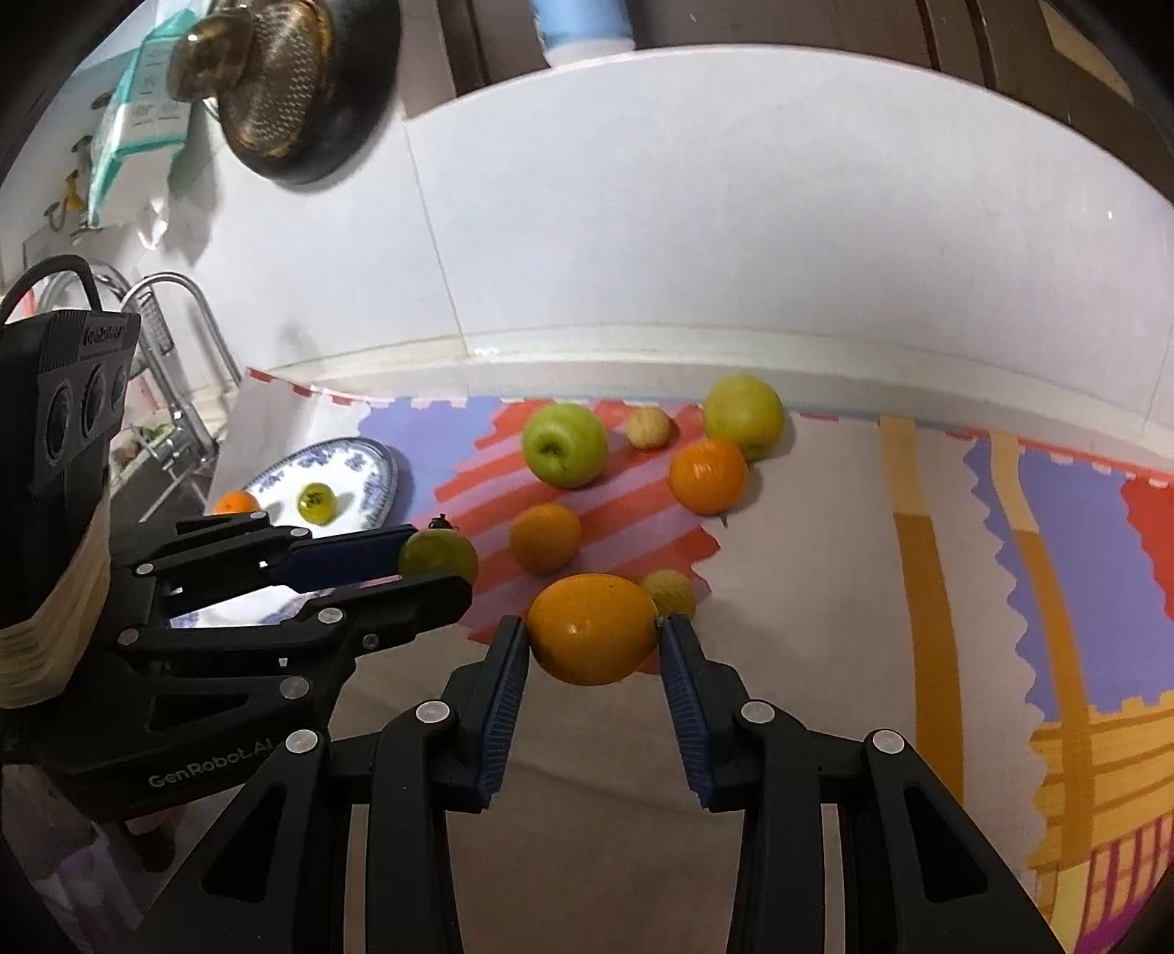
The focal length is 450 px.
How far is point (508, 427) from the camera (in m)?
0.33
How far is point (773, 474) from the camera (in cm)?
24.5
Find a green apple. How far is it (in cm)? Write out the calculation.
Pixel: (564, 439)
Edge pixels: (522, 445), (607, 445)
Span in the image = 607 - 522 = 85 px
True span ~ 4.8 cm
Distance = focal length * true span / span in the image = 450 * 4.8 / 85 = 25.4 cm
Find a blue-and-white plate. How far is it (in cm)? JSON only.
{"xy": [356, 468], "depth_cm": 31.2}
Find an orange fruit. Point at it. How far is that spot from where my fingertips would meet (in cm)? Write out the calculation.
Where the fingertips would meet: at (597, 629), depth ~ 12.9 cm
Orange fruit: at (593, 624), depth ~ 11.0 cm
Ahead = object depth - fingertip depth = 11.0 - 12.9 = -1.9 cm
Right of the fingertips ~ -0.1 cm
Down from the fingertips ~ -0.7 cm
Straight-line distance = sqrt(ahead**2 + right**2 + down**2) = sqrt((-1.9)**2 + (-0.1)**2 + (-0.7)**2) = 2.0 cm
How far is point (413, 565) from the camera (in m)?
0.14
